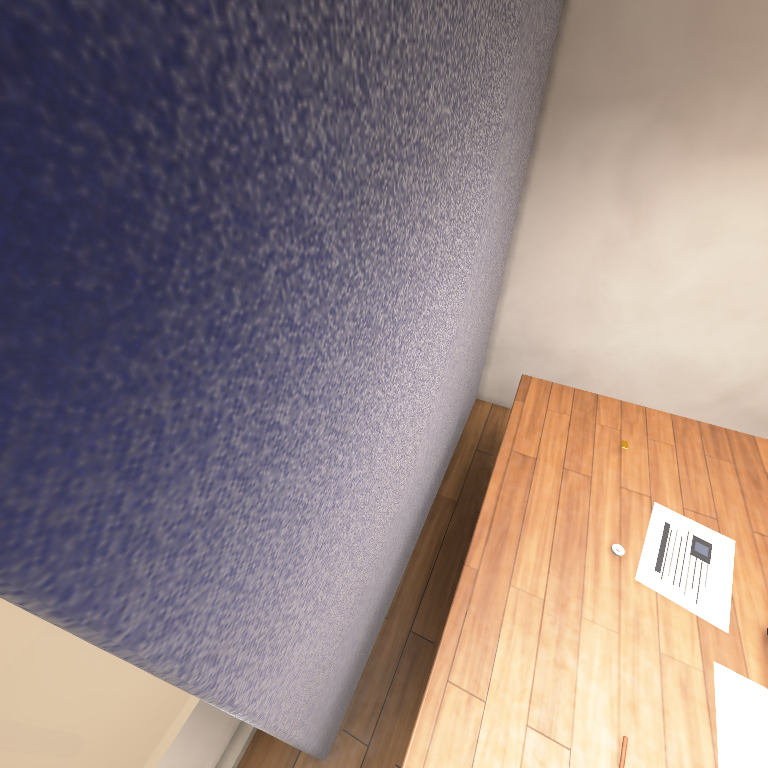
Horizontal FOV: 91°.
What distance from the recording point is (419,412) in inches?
47.97

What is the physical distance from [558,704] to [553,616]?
0.724 feet

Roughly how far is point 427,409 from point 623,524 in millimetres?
869

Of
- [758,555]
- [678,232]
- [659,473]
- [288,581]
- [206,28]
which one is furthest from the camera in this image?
[678,232]

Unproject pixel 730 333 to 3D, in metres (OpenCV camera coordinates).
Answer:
(1.803, -0.263, 1.946)

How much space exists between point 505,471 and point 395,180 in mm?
1311

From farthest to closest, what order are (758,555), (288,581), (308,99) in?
1. (758,555)
2. (288,581)
3. (308,99)

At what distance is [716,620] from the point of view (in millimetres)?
1168

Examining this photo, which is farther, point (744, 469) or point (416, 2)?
point (744, 469)

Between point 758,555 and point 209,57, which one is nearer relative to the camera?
point 209,57

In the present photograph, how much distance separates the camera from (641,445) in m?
1.68

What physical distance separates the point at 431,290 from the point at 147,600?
81.2 centimetres

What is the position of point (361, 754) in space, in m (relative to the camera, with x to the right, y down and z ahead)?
(-0.090, 1.477, 1.491)

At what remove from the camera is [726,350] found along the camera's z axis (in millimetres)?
2002

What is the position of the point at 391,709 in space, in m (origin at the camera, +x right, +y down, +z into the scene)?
(0.032, 1.385, 1.591)

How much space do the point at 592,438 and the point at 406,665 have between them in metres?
1.34

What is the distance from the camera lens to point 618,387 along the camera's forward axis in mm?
2399

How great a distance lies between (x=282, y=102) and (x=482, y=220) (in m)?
1.06

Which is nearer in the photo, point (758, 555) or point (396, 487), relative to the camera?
point (396, 487)

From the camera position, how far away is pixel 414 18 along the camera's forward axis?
501 millimetres

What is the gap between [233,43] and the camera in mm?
278

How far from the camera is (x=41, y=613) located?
278 millimetres

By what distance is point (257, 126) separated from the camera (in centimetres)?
31.9
